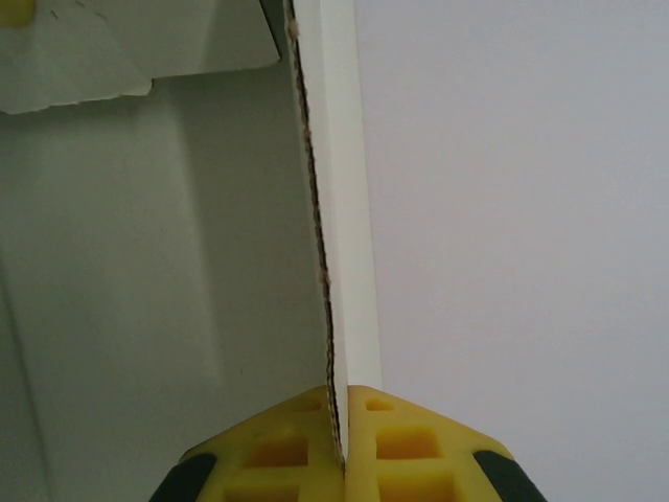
Operator: What's the camera depth reading for the spot at pixel 244,440 (cm)? Format: JSON
Robot: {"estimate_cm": 6.7}
Operator: Distance of the spot at pixel 234,451 from camera < 4 cm? Format: JSON
Robot: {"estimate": false}
Operator: the depth at the spot at pixel 448,179 (cm)? Format: JSON
Robot: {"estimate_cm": 35.0}
Operator: Distance of the spot at pixel 462,67 from the lens (cm)? Format: JSON
Robot: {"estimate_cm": 33.2}
Operator: I want to know how far the spot at pixel 244,440 is from the spot at pixel 243,432. Use cm. Format: JSON
Robot: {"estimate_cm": 0.3}
Operator: Camera-to-spot at pixel 243,432 range (cm)? Format: JSON
Robot: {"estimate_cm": 7.0}
